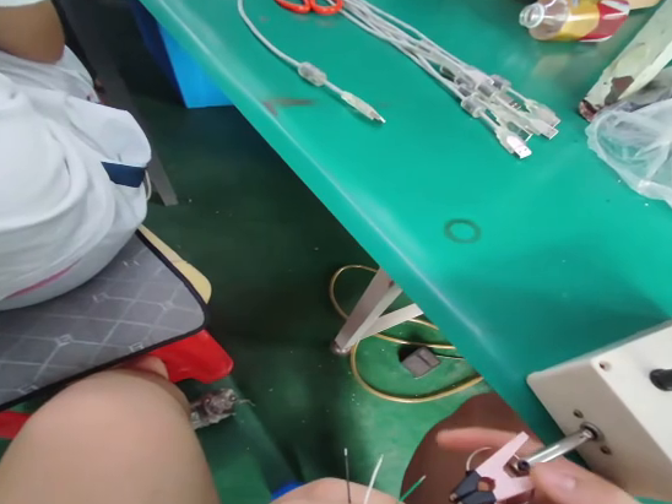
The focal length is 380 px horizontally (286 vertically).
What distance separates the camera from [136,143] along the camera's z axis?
492 mm

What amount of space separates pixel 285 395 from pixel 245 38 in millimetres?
896

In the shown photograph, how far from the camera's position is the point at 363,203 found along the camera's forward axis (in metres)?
0.307

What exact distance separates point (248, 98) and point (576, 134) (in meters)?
0.354

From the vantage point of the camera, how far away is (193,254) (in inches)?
50.02

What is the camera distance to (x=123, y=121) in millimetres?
473

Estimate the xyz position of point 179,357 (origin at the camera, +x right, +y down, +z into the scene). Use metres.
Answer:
(-0.307, 0.284, 0.782)

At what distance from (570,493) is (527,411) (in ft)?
0.260

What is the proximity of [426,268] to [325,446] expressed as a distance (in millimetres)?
832

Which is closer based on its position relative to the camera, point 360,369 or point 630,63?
point 630,63

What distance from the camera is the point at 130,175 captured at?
19.87 inches

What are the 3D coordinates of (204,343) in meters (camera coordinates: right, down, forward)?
(-0.283, 0.269, 0.854)

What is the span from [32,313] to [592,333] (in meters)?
0.577

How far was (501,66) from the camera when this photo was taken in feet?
2.052

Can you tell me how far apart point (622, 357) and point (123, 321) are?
0.504 metres

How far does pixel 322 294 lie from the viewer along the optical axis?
1.109m

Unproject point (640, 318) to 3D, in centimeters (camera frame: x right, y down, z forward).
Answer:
(23.0, 6.6, 25.4)

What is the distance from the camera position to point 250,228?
4.100 ft

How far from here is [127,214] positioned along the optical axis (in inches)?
19.45
